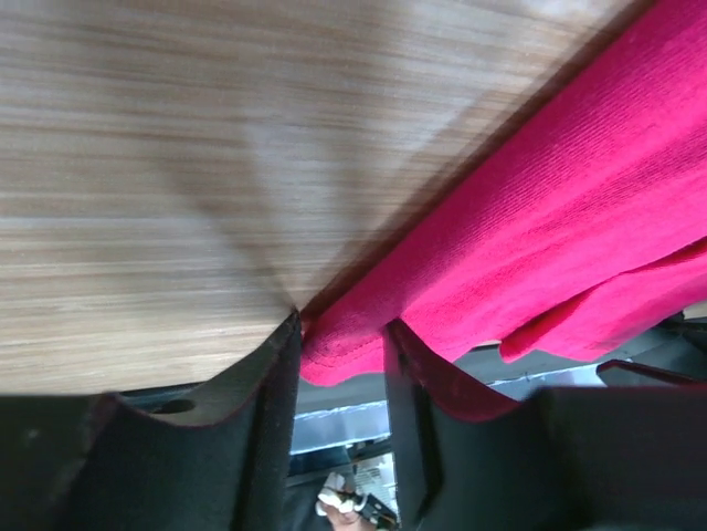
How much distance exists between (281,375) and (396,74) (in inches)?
2.41

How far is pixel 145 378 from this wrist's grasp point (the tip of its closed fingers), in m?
0.095

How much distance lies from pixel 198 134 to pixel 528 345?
0.177 m

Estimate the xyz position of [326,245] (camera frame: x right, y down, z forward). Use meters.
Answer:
(-0.007, -0.006, 0.107)

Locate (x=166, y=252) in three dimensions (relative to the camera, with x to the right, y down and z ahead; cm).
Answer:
(-4.1, -0.3, 9.5)

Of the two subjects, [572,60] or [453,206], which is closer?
[572,60]

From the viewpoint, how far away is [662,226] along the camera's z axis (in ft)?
0.418

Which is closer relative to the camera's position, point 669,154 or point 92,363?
point 669,154

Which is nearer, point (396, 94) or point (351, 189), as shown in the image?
point (396, 94)

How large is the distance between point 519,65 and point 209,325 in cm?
11.5

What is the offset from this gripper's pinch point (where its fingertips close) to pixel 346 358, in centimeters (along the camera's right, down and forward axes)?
(0.0, 1.4, 0.3)

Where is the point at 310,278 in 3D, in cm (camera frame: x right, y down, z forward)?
(-1.2, 0.3, 12.3)

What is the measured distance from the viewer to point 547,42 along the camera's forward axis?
6.4 centimetres

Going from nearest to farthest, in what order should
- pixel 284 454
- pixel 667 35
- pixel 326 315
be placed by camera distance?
1. pixel 667 35
2. pixel 284 454
3. pixel 326 315

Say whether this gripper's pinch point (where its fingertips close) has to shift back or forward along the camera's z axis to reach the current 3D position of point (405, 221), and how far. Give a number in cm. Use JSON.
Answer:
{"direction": "back", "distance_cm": 4.5}

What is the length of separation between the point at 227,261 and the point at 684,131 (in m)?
0.100

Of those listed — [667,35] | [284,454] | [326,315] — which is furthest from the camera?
[326,315]

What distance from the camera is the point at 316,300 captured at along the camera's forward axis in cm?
13.9

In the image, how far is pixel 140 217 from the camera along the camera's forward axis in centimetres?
8.1

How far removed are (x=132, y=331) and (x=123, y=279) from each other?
3.7 centimetres

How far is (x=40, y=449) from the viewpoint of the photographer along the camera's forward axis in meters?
0.031

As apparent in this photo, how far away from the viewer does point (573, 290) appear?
0.537 feet

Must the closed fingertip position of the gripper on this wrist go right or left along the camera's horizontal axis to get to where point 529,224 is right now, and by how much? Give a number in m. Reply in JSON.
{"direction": "right", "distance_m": 0.044}

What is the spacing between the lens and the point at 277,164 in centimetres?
7.6

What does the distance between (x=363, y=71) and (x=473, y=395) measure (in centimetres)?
5.7

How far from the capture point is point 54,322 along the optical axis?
0.115 meters

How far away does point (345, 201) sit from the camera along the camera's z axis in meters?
0.091
